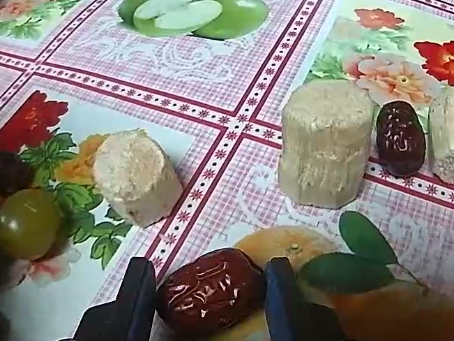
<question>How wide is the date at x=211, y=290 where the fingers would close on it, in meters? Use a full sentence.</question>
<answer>The width of the date at x=211, y=290 is 0.022 m.</answer>
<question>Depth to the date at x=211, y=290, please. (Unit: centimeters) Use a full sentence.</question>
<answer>The z-distance from the camera to the date at x=211, y=290 is 11.1 cm.</answer>
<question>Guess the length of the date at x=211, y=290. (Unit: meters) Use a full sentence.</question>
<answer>Measured along its longest side, the date at x=211, y=290 is about 0.031 m.</answer>
